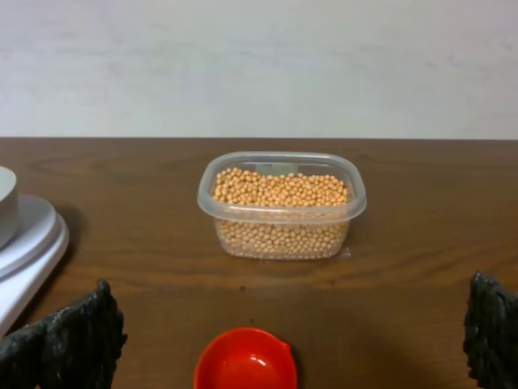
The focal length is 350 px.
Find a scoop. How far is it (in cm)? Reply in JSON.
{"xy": [247, 361], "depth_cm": 24.0}
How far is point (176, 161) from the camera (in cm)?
52.3
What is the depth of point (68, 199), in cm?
42.9
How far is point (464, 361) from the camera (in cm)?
26.1
